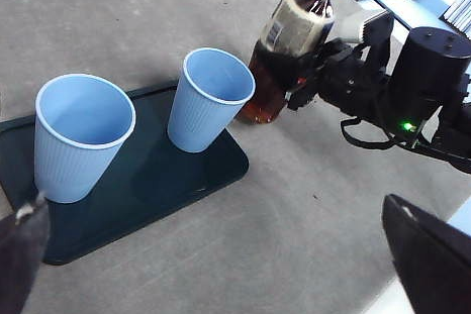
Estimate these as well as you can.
Measured along the approach axis, the fingertips are short of the dark bottle seen at (285, 44) by 39.6 cm.
Taken left-right from the claw, the dark bottle seen at (285, 44) is located 7.5 cm right.
